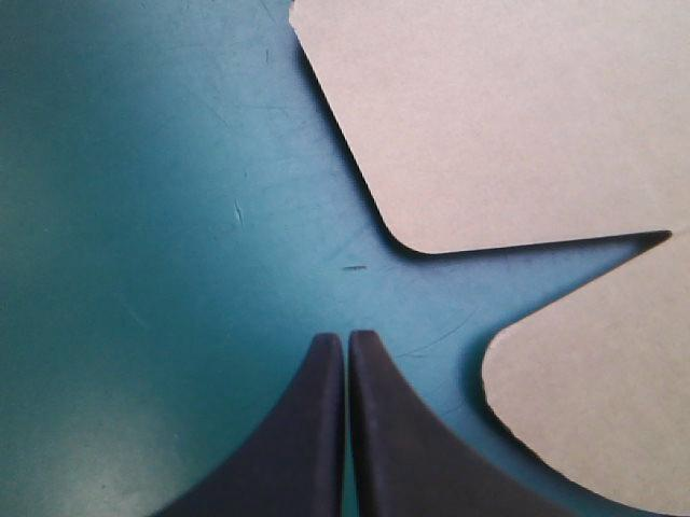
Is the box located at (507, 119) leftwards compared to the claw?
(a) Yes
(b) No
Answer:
b
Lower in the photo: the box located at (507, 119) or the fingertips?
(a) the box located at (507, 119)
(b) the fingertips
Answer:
b
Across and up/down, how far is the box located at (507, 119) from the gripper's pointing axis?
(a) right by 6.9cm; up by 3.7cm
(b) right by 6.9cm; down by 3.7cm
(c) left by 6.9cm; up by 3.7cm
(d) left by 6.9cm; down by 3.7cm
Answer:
a
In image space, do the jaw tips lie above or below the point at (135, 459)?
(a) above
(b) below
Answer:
a
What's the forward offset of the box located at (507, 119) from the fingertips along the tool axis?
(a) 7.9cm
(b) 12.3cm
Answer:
b
